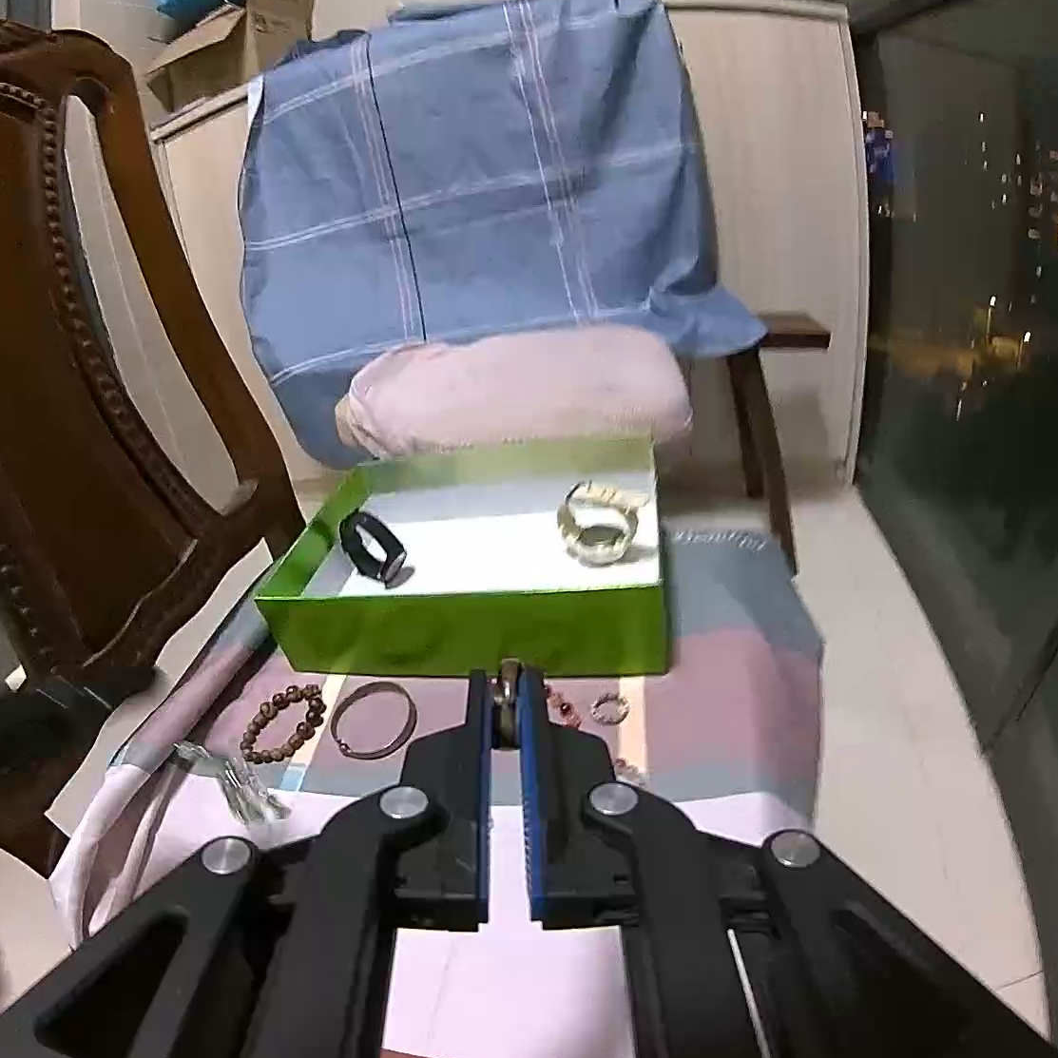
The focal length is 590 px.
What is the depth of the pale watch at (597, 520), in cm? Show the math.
True size ≈ 6.5 cm
Opposite edges: (585, 564), (608, 486)
Apparent size = sqrt((608 - 585)^2 + (564 - 486)^2) = 81 px
Distance from the camera = focal length * true size / apparent size = 590 * 6.5 / 81 = 47.3 cm
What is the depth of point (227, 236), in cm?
115.9
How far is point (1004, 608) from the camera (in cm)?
63.8
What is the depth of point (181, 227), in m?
1.158
